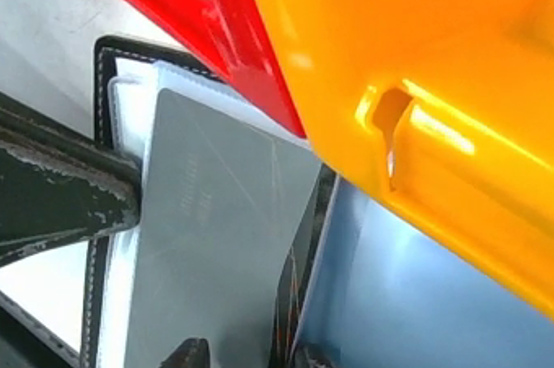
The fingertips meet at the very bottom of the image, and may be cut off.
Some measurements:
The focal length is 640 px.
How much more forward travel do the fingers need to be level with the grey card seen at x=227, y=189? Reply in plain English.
To be level with the grey card seen at x=227, y=189, the gripper must still advance 2.6 cm.

